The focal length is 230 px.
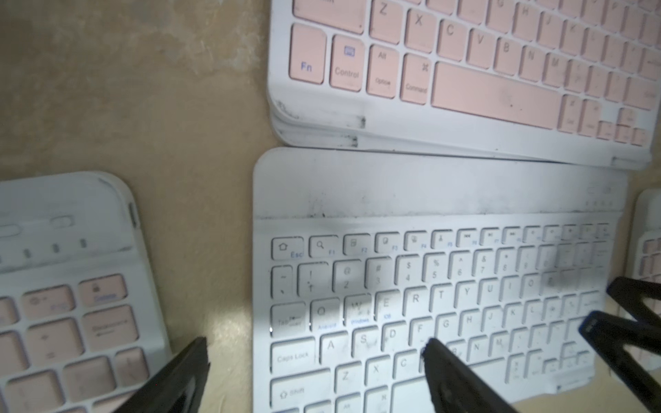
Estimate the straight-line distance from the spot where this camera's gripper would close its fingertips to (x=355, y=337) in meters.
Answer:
0.037

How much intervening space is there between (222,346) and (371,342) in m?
0.076

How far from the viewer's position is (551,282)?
15.3 centimetres

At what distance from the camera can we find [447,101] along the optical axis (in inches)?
4.17

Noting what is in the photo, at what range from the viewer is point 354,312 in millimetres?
119

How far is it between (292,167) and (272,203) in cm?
1.6

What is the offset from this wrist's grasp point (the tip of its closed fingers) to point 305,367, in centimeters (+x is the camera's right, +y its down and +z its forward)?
(-0.8, 2.9, 2.2)

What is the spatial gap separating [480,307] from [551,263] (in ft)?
0.189

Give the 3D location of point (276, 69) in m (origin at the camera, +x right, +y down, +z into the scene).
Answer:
(-0.016, -0.046, 0.086)

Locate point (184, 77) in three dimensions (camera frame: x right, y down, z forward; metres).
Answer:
(-0.049, -0.041, 0.083)

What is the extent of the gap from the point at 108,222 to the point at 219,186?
0.038 meters

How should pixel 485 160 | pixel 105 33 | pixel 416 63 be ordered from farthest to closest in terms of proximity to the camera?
pixel 485 160 → pixel 416 63 → pixel 105 33

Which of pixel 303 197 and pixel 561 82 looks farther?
pixel 561 82

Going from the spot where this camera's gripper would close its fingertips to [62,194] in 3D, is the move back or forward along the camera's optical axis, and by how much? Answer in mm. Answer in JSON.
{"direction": "back", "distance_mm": 19}

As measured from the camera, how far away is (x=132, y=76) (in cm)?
8.0

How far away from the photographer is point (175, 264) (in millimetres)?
93

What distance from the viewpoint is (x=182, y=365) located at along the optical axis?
0.240 ft

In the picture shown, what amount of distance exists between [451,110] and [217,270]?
125 millimetres

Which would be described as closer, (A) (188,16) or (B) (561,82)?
(A) (188,16)

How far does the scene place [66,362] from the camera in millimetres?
87

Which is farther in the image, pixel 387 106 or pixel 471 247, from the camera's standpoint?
pixel 471 247

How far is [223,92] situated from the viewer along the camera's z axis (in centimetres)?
8.7

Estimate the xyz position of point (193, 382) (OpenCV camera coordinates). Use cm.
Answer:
(-4.3, 5.8, 7.8)

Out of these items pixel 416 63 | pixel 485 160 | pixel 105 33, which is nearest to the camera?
pixel 105 33

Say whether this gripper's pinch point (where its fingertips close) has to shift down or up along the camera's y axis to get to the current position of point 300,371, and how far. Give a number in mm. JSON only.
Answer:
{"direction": "down", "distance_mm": 31}

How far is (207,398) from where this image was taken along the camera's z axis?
107 millimetres

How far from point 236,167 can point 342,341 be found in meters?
0.097
